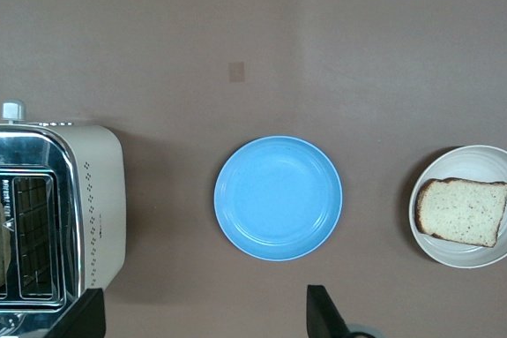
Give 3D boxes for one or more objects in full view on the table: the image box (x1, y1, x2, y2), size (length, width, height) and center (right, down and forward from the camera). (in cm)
1. blue plate: [214, 136, 343, 261], [19.3, 19.3, 1.8], [3.7, 4.7, 54.6] cm

